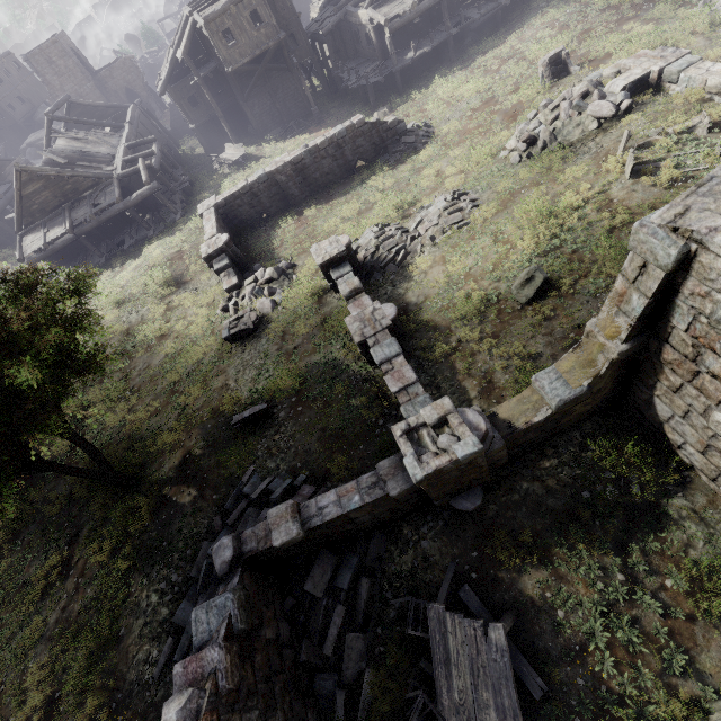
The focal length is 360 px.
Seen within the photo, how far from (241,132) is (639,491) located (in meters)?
42.4

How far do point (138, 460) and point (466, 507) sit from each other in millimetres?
11629

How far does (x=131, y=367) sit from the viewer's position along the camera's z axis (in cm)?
1720

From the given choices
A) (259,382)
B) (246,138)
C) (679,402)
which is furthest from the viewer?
(246,138)

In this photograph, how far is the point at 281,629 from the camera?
7227 millimetres

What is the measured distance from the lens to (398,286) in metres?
14.5

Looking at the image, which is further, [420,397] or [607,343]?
[420,397]

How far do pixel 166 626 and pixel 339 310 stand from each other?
36.7 ft

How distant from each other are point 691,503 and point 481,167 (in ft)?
49.8

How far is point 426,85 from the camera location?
2742 centimetres

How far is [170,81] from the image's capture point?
31.4 metres

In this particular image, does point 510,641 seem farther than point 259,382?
No

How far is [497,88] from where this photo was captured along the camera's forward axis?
20984mm

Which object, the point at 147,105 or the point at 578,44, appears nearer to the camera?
the point at 578,44

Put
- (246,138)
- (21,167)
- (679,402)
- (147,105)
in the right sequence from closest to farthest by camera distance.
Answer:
(679,402) < (21,167) < (246,138) < (147,105)

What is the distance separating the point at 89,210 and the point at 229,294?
52.9 feet

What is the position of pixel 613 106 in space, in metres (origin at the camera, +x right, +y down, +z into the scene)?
(9.35, -9.39, 13.32)

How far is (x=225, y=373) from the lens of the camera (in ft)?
47.6

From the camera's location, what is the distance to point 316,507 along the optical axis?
7641mm

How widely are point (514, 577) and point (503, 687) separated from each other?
1838 millimetres

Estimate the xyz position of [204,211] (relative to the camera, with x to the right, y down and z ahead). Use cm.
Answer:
(-904, -865, 2089)

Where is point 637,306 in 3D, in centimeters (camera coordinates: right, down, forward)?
(422, -82, 550)

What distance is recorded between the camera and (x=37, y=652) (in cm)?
998
